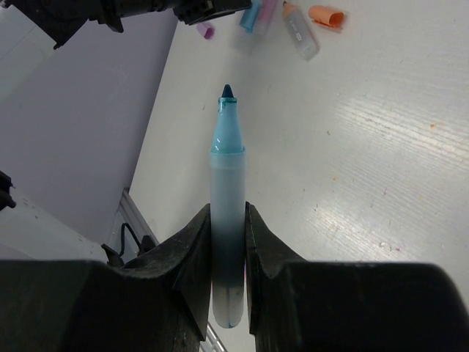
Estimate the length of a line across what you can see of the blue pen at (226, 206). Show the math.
Real size ≈ 1.4 cm
Edges: (210, 206), (245, 206)
Size in the image = 245 - 210 = 35 px
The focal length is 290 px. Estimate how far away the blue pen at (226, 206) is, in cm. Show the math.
Distance from the camera = focal length * real size / size in the image = 290 * 1.4 / 35 = 11.6 cm
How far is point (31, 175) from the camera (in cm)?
65.2
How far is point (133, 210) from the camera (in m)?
0.743
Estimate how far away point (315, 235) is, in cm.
34.4
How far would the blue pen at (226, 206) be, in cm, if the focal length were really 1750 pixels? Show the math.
Distance from the camera = focal length * real size / size in the image = 1750 * 1.4 / 35 = 70.0 cm
